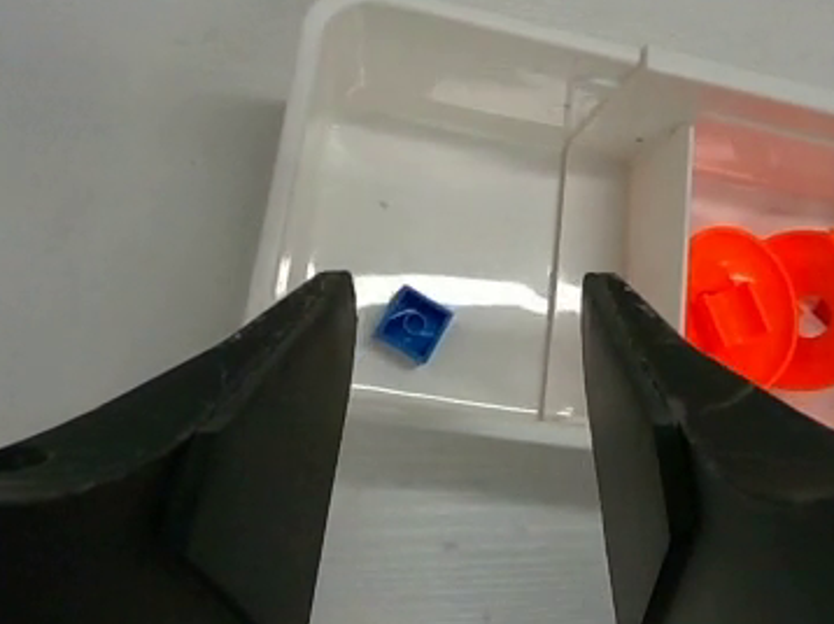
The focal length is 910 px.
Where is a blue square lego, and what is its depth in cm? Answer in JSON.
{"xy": [413, 320], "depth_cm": 25.1}
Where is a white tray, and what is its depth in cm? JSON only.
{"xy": [471, 157], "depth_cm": 27.4}
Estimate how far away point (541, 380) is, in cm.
26.1
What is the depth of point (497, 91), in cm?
25.0
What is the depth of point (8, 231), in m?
0.23
